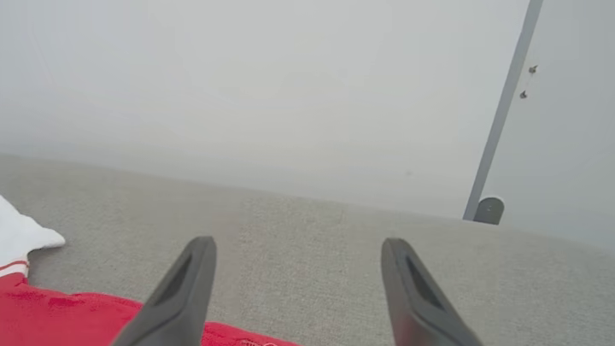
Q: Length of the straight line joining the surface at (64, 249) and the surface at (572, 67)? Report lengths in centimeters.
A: ~69 centimeters.
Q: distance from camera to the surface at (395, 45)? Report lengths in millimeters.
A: ~580 millimeters.
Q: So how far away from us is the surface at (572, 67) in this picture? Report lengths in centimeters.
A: ~61 centimeters.
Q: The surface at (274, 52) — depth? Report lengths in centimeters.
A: ~61 centimeters.
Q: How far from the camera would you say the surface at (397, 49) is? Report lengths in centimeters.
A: ~58 centimeters.
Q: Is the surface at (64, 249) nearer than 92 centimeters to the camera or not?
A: Yep.
